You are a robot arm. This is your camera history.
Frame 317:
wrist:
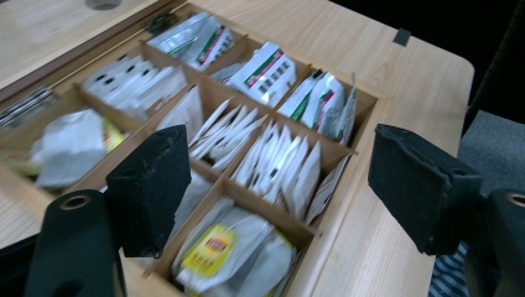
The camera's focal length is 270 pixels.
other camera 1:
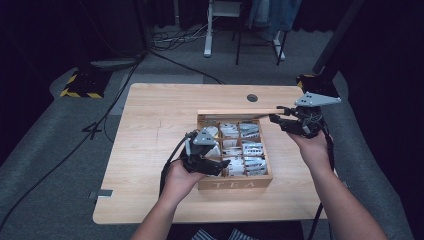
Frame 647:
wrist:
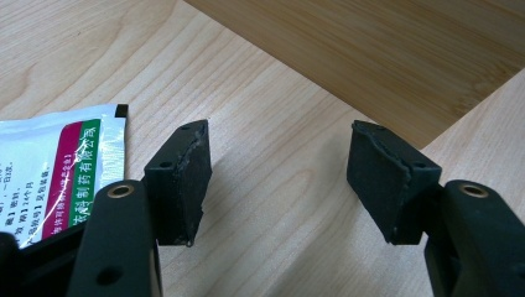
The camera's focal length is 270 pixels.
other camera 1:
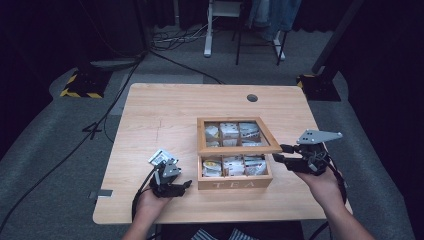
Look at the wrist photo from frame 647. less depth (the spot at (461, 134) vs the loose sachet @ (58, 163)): loose sachet @ (58, 163)
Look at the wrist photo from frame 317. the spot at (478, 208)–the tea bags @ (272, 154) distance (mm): 136
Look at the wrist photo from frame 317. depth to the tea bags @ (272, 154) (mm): 194
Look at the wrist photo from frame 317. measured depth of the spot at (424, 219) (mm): 75
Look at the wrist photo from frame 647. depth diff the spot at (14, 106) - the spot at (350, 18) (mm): 26
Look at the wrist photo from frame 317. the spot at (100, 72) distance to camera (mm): 220
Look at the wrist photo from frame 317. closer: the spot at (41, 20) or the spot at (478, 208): spot at (478, 208)
